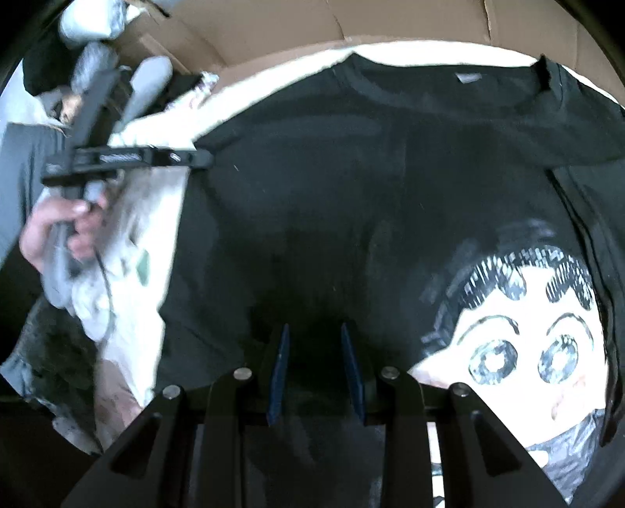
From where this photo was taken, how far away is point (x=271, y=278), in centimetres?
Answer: Roughly 14.9 centimetres.
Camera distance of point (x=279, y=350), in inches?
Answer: Point (x=279, y=350) sits about 3.9 inches away.
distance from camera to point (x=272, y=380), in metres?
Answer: The camera is 0.080 metres from point (x=272, y=380).
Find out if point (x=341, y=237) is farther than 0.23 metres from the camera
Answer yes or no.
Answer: no
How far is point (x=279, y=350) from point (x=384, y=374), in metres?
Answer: My estimate is 0.046 metres.
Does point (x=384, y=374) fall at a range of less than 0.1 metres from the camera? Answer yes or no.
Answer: yes
